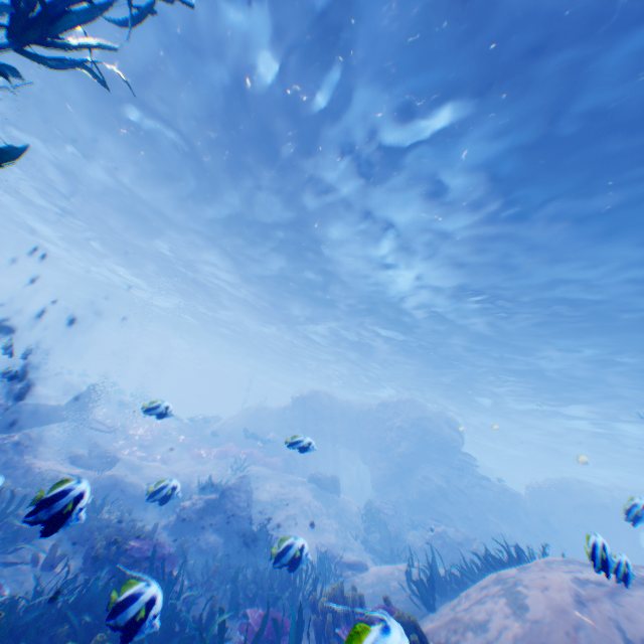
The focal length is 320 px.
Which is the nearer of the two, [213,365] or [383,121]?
[383,121]

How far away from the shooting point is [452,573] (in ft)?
26.4

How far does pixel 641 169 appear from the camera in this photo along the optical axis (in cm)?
826

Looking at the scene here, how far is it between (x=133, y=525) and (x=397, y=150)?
13230 millimetres

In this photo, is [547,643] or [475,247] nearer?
[547,643]

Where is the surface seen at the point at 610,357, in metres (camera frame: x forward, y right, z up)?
(16.58, 14.84, -1.84)

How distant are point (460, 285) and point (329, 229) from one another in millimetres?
6596

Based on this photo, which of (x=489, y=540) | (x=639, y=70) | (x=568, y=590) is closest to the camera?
(x=568, y=590)

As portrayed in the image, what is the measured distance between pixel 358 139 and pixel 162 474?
16.7 meters

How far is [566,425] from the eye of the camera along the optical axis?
28.5 meters

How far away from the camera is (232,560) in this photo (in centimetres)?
1019

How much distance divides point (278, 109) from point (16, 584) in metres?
12.7

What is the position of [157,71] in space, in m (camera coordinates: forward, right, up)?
(10.02, -5.12, 7.78)

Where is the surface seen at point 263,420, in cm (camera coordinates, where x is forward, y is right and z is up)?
(2709, -495, -826)

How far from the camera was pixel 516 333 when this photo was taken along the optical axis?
1728 cm

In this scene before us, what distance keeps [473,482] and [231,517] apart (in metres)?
16.8

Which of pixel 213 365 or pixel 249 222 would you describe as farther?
pixel 213 365

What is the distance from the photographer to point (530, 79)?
24.0 ft

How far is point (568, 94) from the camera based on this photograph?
24.1 feet

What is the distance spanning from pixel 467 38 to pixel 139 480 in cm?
1887

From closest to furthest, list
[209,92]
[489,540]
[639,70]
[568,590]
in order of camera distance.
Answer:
[568,590]
[639,70]
[209,92]
[489,540]

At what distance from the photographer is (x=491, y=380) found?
2453 cm

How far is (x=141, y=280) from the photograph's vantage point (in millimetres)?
28938
